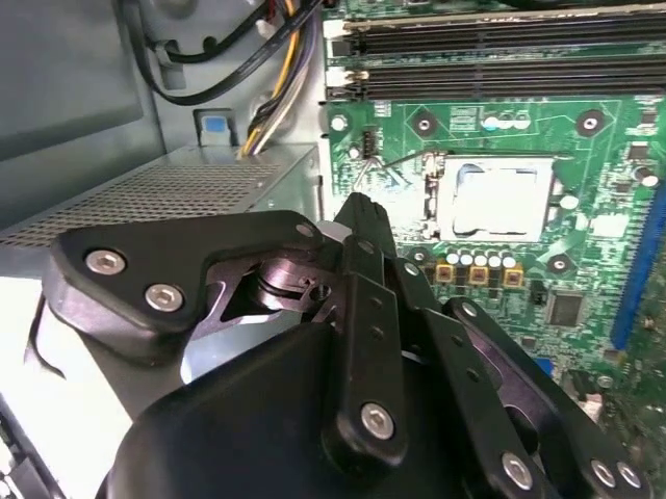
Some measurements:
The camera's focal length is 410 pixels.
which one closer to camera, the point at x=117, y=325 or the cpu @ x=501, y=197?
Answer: The point at x=117, y=325
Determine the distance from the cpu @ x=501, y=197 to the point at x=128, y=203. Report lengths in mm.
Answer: 174 mm
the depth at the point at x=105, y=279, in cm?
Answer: 6.8 cm
